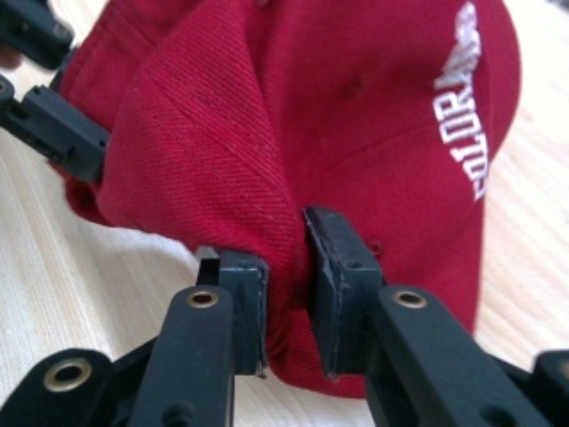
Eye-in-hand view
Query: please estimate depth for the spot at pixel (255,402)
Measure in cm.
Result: I'd say 17.4 centimetres.
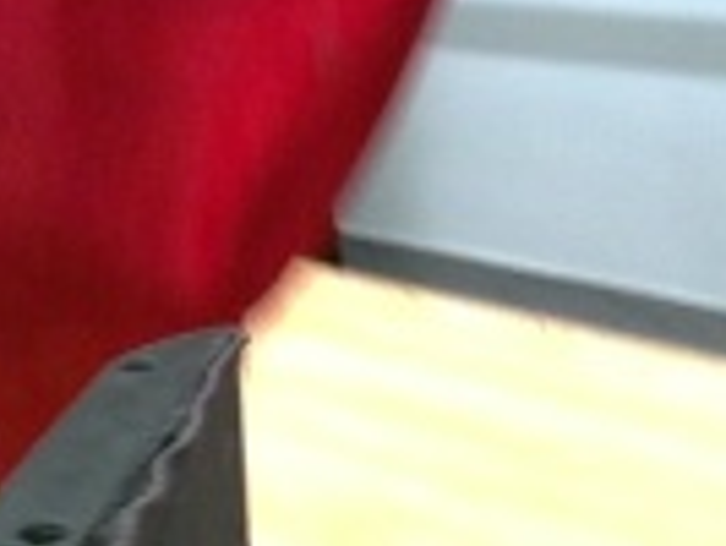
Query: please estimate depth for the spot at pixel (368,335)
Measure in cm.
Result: I'd say 63.6 centimetres.
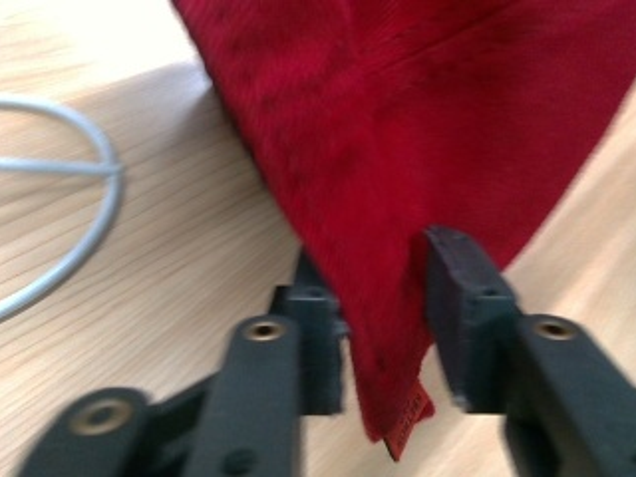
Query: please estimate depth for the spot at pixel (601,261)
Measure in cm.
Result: I'd say 20.7 centimetres.
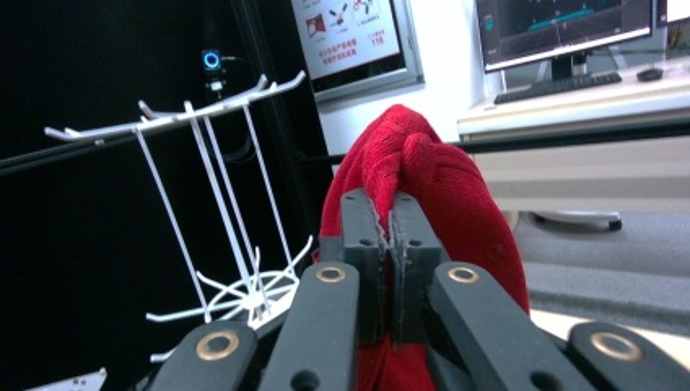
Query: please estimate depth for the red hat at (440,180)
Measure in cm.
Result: I'd say 13.7 centimetres.
